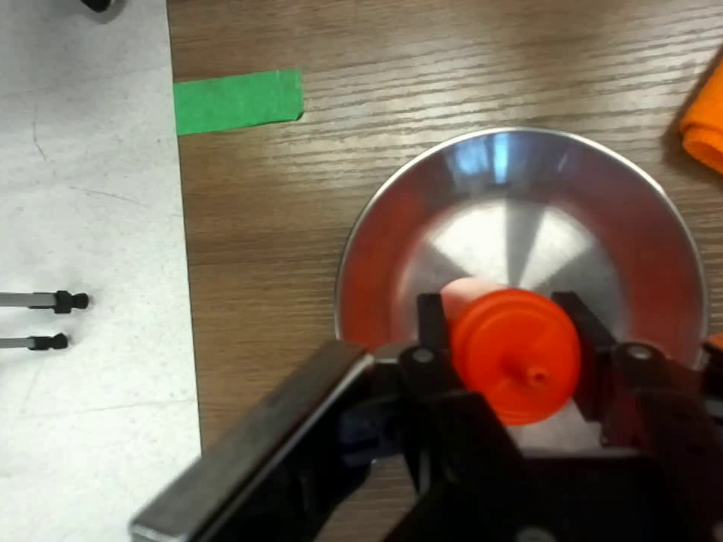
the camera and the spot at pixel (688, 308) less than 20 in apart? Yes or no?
yes

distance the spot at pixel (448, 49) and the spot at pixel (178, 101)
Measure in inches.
5 in

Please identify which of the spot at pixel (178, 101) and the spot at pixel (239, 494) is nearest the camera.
the spot at pixel (239, 494)

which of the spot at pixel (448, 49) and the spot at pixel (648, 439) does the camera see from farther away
the spot at pixel (448, 49)

